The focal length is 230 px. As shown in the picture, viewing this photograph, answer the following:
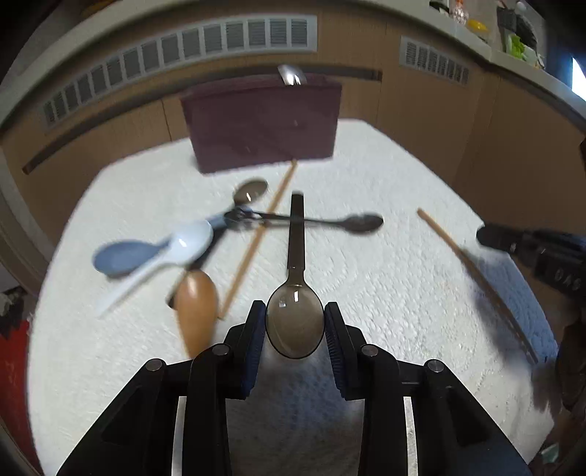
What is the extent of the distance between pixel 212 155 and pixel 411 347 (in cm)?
26.8

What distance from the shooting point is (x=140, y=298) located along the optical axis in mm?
138

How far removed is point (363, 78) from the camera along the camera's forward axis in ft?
1.17

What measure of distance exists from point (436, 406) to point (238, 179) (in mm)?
255

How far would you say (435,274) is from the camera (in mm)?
155

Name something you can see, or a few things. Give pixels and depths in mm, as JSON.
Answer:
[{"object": "dark translucent spoon", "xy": [295, 322], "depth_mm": 116}, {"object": "blue spoon", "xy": [124, 257], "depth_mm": 142}, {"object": "white textured cloth", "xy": [385, 293], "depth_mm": 146}, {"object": "wooden spoon", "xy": [196, 311], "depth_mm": 125}, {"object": "white spoon", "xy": [183, 243], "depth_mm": 171}, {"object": "metal spoon", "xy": [361, 222], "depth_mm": 187}]

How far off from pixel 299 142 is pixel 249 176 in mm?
73

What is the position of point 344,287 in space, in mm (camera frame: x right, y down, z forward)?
(34, 27, 150)

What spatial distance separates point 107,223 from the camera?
196 mm

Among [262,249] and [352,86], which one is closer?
[262,249]

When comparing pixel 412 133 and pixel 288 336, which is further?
pixel 412 133

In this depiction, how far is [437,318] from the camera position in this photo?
0.424 ft

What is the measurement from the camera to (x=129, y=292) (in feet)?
0.46

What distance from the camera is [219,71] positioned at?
28.6 cm

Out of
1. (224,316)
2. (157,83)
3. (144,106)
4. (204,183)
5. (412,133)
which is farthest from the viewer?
(412,133)

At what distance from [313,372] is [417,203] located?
0.656 ft

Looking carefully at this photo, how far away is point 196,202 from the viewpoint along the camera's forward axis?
0.701 feet

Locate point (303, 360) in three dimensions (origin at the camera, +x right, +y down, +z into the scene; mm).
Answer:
(5, 65, 117)
